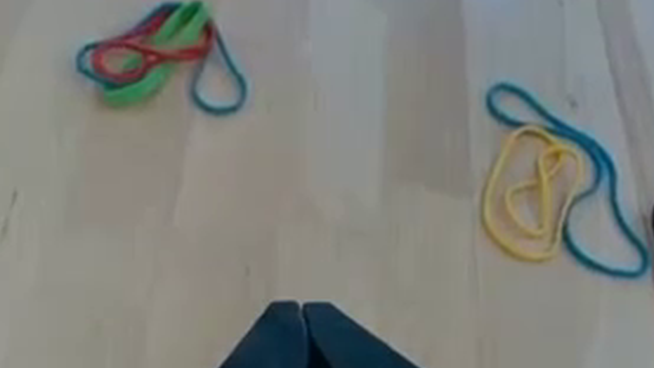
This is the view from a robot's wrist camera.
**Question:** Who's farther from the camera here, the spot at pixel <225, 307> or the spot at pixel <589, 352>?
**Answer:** spot at pixel <589, 352>

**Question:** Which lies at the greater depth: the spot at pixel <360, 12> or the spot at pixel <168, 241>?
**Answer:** spot at pixel <360, 12>

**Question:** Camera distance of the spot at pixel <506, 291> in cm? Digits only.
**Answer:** 36.4

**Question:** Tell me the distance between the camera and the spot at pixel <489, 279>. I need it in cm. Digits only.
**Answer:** 36.5

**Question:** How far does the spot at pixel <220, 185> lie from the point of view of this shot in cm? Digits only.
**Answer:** 34.3

